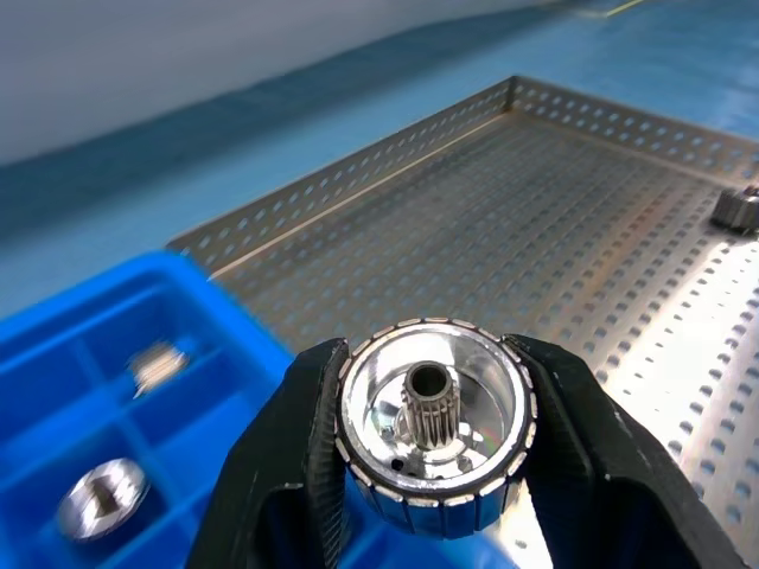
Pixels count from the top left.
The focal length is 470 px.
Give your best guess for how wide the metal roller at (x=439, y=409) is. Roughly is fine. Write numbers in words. Thirty-four millimetres
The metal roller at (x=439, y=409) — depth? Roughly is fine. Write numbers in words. Seventy-eight millimetres
